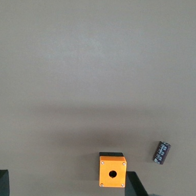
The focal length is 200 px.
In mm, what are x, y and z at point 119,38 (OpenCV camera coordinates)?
(57, -165, 563)

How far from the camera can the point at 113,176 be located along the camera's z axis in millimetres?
557

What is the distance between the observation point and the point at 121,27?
1.835 ft

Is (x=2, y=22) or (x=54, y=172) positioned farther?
(x=54, y=172)

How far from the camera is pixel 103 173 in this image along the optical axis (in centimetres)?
54.6

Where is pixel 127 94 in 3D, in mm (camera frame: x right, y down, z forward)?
(85, -10, 583)

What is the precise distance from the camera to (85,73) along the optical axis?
0.571m

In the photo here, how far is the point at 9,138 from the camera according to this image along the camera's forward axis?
1.922ft

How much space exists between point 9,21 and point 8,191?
0.521 metres

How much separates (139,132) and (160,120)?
0.070 metres

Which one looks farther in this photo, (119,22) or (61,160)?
(61,160)

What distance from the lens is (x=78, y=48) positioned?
22.11 inches

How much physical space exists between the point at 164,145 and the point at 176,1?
39.8cm

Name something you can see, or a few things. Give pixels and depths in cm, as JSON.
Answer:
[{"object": "cube", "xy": [112, 171], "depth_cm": 56.8}]

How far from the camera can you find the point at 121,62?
57.1 cm

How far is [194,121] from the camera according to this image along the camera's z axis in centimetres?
60.1

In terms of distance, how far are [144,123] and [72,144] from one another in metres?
0.226
